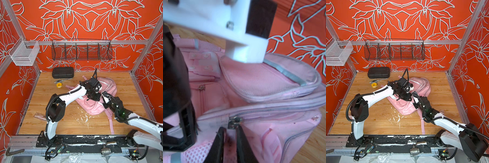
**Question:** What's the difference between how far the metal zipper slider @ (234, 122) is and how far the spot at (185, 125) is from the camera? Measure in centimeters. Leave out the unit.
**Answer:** 2.2

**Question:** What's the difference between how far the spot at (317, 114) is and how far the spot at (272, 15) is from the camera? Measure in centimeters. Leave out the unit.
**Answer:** 6.4

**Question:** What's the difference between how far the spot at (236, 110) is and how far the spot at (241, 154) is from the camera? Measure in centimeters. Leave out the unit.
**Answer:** 2.9

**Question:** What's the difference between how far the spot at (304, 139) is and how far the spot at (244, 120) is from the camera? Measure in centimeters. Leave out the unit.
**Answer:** 4.5

